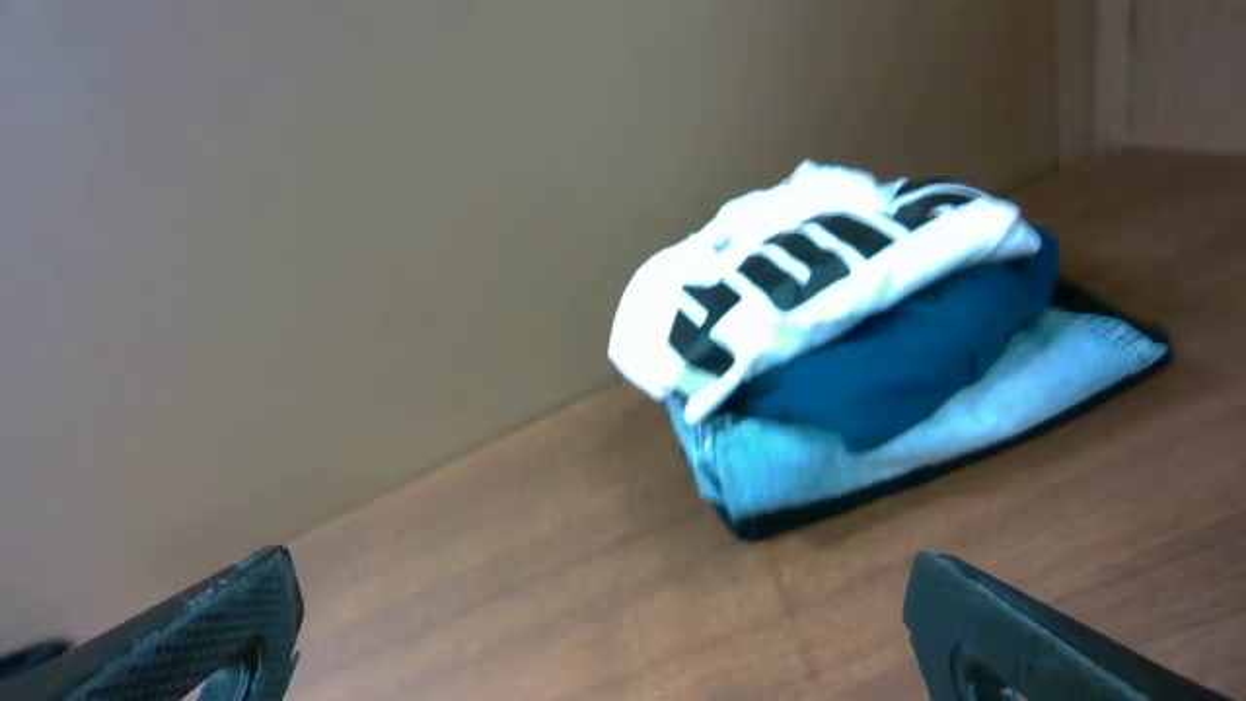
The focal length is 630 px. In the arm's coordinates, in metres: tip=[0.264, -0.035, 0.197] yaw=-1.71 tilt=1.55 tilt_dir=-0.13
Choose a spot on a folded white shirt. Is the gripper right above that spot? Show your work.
Folded white shirt: pixel (818, 244)
Where the gripper would land: below the picture
Error right in the picture ≈ 0.091 m
Error up in the picture ≈ 0.286 m
Picture right, in the arm's axes = (cos(yaw), sin(yaw)) = (cos(-1.71), sin(-1.71)) = (-0.139, -0.990)
Picture up, in the arm's axes = (-sin(yaw), cos(yaw)) = (0.990, -0.139)
Move = error right × picture right + error up × picture up = 0.091 × (-0.139, -0.990) + 0.286 × (0.990, -0.139) = (0.270, -0.130) m
Goal = tip + move = (0.264, -0.035) + (0.270, -0.130) = (0.534, -0.165) m
Length of the move = √(0.270² + (-0.130)²) = 0.300 m
Lined up (within 0.02 m)? 0.300 ≥ 0.02, so no
